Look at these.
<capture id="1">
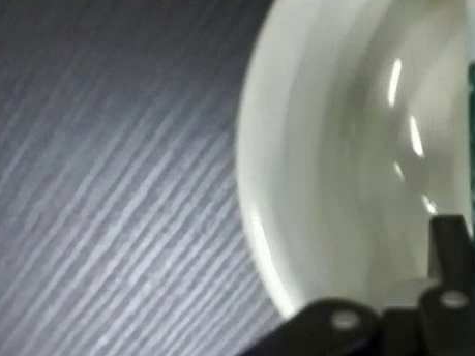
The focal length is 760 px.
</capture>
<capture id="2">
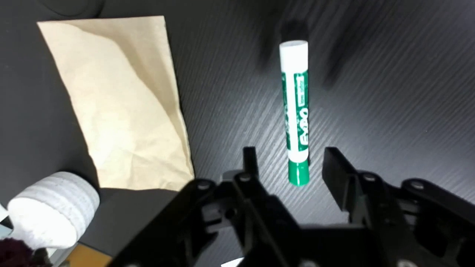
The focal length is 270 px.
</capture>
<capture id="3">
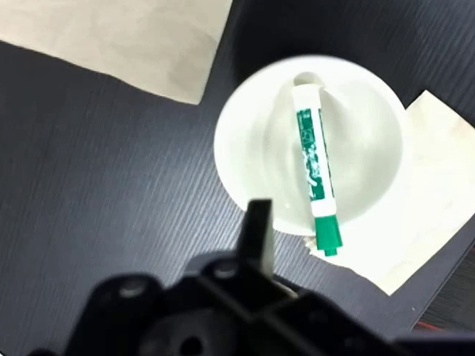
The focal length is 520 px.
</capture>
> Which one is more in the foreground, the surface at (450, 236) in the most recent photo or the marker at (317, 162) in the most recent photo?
the marker at (317, 162) in the most recent photo
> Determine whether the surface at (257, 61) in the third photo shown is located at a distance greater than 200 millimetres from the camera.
yes
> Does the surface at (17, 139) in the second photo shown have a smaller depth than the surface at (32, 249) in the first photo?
no
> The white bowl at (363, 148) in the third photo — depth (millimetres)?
380 millimetres
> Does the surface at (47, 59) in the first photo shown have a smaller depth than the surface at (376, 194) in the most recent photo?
yes
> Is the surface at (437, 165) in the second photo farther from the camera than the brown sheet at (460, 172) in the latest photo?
no
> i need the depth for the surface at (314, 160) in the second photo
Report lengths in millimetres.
235 millimetres
